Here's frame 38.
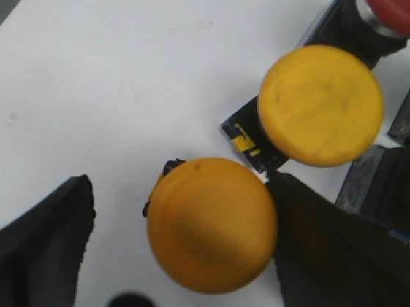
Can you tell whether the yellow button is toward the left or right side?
right
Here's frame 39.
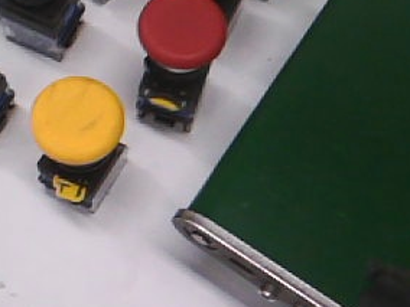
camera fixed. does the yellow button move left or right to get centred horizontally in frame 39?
right
